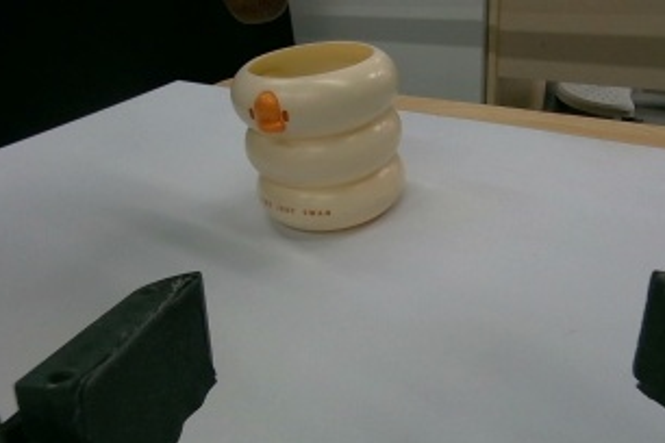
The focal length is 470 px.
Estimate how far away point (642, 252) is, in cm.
26.4
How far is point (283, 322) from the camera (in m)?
0.25
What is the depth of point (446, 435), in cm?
18.7
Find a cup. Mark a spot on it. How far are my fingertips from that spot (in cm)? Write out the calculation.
Where the fingertips would meet: at (419, 287), depth ≈ 11.2 cm
Cup: at (318, 135), depth ≈ 26.8 cm
Ahead = object depth - fingertip depth = 26.8 - 11.2 = 15.6 cm
Right of the fingertips ≈ -4.5 cm
Down from the fingertips ≈ -7.7 cm
Total distance = √(ahead² + right² + down²) = √(15.6² + (-4.5)² + (-7.7)²) = 18.0 cm
